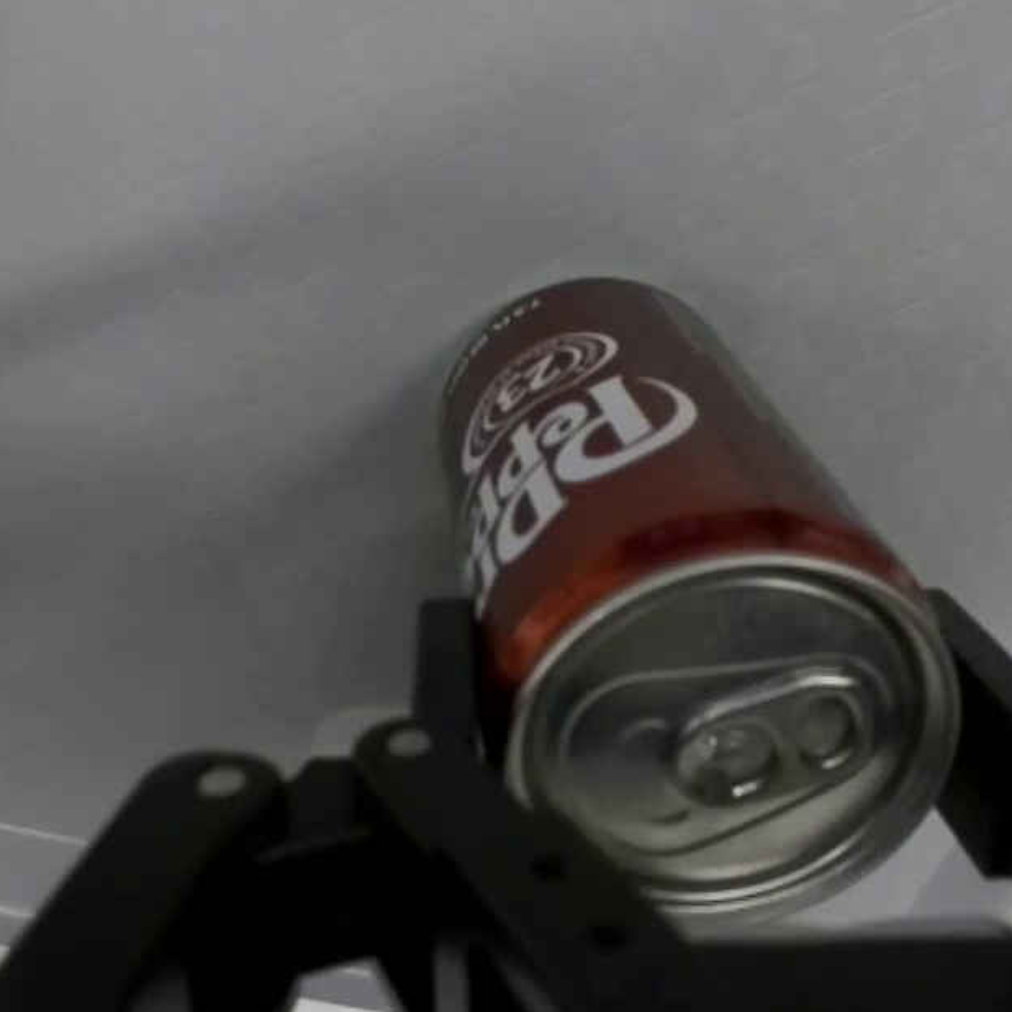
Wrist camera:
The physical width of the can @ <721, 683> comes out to 2 inches.
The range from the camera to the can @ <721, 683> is 6 inches.
